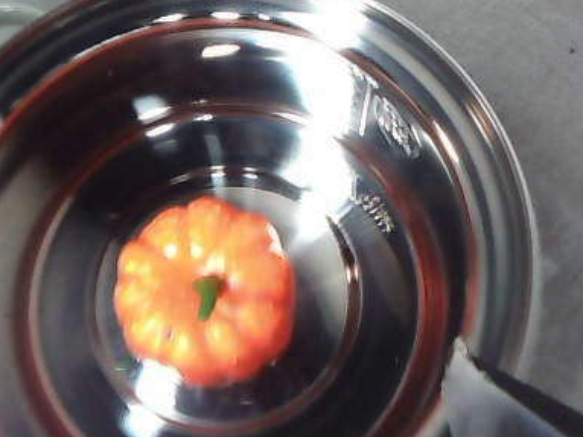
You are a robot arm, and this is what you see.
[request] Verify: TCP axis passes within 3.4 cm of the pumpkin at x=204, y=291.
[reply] No.
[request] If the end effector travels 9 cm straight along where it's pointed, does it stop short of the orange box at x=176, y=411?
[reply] No orange box in this image.
